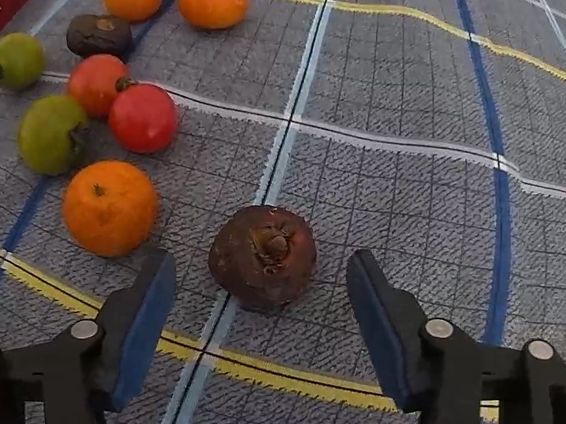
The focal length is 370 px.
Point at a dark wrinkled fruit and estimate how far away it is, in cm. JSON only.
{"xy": [264, 251], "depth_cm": 11.9}
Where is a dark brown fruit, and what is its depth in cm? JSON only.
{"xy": [90, 35], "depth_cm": 17.8}
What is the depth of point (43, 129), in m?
0.138
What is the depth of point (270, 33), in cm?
21.0
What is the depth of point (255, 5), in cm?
22.7
